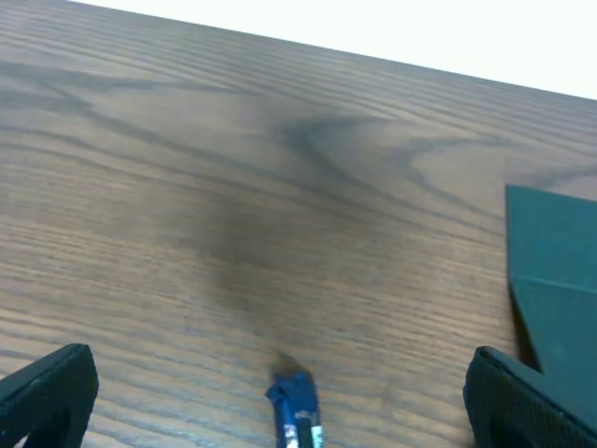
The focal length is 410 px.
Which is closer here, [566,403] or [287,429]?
[566,403]

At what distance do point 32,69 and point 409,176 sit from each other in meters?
0.322

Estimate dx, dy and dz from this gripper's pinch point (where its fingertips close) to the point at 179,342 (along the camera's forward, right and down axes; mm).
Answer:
(166, -73, 44)

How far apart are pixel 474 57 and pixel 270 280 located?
273 millimetres

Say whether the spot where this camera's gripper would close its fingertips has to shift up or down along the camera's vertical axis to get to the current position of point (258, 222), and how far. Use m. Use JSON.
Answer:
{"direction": "up", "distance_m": 0.035}

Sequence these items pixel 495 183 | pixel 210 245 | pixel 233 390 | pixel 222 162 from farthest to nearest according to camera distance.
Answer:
1. pixel 495 183
2. pixel 222 162
3. pixel 210 245
4. pixel 233 390

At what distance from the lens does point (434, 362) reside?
27.6 centimetres

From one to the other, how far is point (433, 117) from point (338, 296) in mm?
178

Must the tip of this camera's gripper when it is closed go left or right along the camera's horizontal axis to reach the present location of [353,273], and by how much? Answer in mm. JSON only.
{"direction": "right", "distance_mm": 45}

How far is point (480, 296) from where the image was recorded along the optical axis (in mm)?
297

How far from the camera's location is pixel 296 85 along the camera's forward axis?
345mm

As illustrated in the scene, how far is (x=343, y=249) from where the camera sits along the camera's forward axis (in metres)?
0.297

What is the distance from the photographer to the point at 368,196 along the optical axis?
1.035ft

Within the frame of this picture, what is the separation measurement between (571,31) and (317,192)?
0.251 metres

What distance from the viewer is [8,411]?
0.064m

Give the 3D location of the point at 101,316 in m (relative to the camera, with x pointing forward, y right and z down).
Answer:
(0.261, -0.131, 0.062)

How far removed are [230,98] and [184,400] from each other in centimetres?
23.0

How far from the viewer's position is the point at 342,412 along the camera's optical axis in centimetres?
25.8

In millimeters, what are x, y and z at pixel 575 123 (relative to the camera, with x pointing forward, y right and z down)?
(364, 243, -88)

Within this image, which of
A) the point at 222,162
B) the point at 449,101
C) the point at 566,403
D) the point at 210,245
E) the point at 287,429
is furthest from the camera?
the point at 449,101

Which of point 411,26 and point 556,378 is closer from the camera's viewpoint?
point 556,378

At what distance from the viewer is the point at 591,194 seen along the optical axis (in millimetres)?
339

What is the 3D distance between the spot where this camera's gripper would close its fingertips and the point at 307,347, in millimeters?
182

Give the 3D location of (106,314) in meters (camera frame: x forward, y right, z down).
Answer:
(0.262, -0.128, 0.060)

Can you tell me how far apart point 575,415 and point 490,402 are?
0.023 meters

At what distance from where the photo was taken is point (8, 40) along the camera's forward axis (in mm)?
329

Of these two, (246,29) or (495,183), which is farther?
(246,29)
